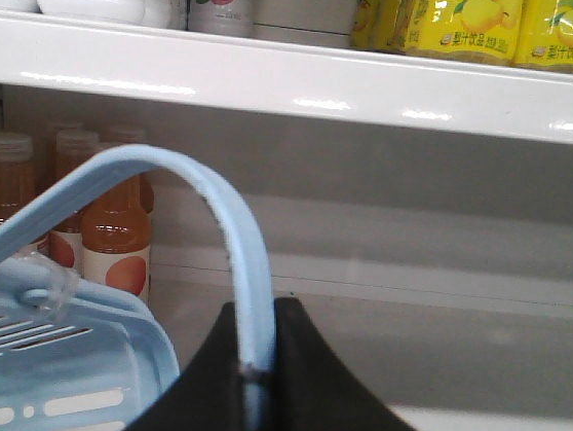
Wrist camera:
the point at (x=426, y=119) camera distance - 24.1 centimetres
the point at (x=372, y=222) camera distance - 64.6 centimetres
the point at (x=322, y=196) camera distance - 63.7 centimetres
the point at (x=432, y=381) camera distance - 52.4 centimetres
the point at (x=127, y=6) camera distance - 26.7 centimetres
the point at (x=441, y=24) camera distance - 33.1 centimetres
